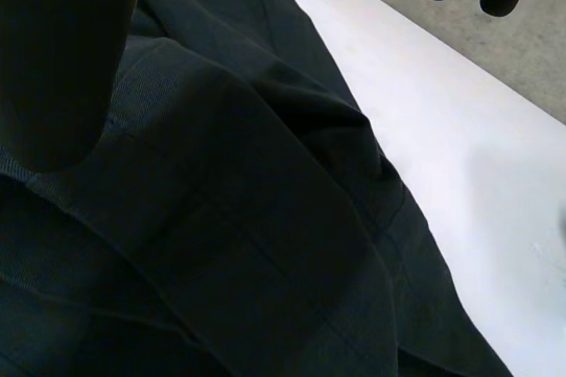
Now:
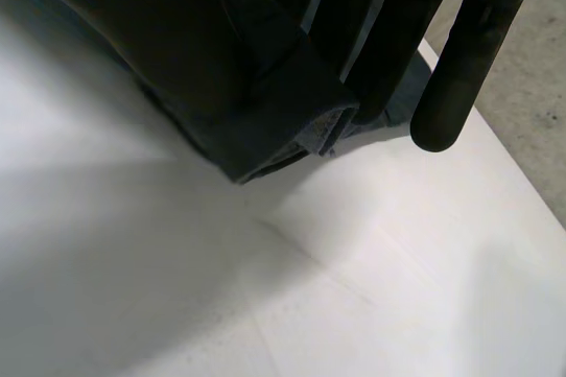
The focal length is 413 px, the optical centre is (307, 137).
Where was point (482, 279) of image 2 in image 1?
[476, 181]
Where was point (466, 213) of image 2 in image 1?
[445, 133]
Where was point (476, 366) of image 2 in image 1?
[492, 249]
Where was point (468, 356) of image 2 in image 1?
[484, 245]
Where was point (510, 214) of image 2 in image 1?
[481, 114]
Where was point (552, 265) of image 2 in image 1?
[529, 140]
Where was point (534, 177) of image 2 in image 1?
[491, 68]
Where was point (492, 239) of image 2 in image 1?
[473, 144]
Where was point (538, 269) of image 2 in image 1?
[518, 150]
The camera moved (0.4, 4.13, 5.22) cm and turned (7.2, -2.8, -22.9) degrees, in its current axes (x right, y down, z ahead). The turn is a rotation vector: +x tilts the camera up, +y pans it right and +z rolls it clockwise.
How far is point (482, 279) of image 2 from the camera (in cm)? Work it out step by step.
In image 1: (476, 181)
Lens distortion: small
Corrected for the turn = (476, 181) rotated by (-7.2, 2.8, 22.9) degrees = (463, 305)
Parallax in y = 305 - 279 = 26 px
Pixels from centre = 305 - 137 = 168 px
Depth = (focal length * move down - pixels from centre * move ahead) / parallax = (413 * 4.13 - 168 * 5.22) / 26 = (1705.69 - 876.96) / 26 = 828.73 / 26 = 31.9 cm
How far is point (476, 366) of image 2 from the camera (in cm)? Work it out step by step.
In image 1: (492, 249)
Lens distortion: small
Corrected for the turn = (492, 249) rotated by (-7.2, 2.8, 22.9) degrees = (453, 382)
Parallax in x = 453 - 476 = -23 px
Pixels from centre = 453 - 307 = 146 px
Depth = (focal length * move right - pixels from centre * move ahead) / parallax = (413 * 0.4 - 146 * 5.22) / (-23) = (165.2 - 762.12) / (-23) = -596.92 / (-23) = 26.0 cm
